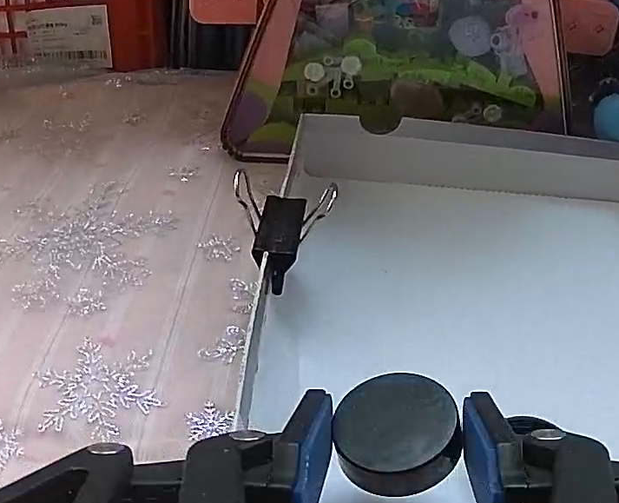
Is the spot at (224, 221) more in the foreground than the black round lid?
no
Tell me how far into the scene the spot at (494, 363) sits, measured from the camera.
22.5 centimetres
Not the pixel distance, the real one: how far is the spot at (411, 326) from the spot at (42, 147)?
21.9 centimetres
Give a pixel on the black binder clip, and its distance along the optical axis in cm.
(281, 229), 22.9 centimetres
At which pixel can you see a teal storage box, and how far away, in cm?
not in this picture
